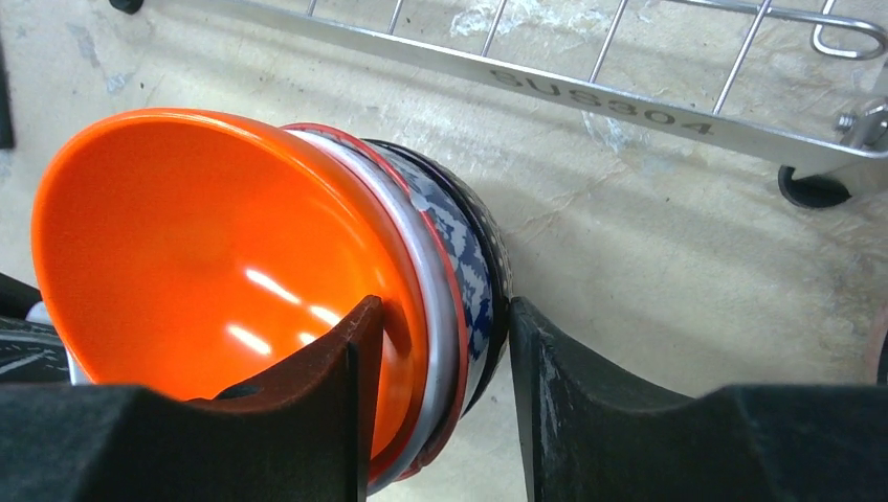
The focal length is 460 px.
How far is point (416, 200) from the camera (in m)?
0.126
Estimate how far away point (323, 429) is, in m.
0.074
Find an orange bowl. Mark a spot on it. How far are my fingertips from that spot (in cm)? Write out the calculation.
Where the fingertips would meet: pixel (447, 305), depth ≈ 15.0 cm
Orange bowl: pixel (217, 241), depth ≈ 14.6 cm
Ahead = object depth - fingertip depth = 14.6 - 15.0 = -0.4 cm
Right of the fingertips ≈ -7.4 cm
Down from the fingertips ≈ -2.1 cm
Straight-line distance = sqrt(ahead^2 + right^2 + down^2) = sqrt((-0.4)^2 + (-7.4)^2 + (-2.1)^2) = 7.7 cm
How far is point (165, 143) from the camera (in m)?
0.116
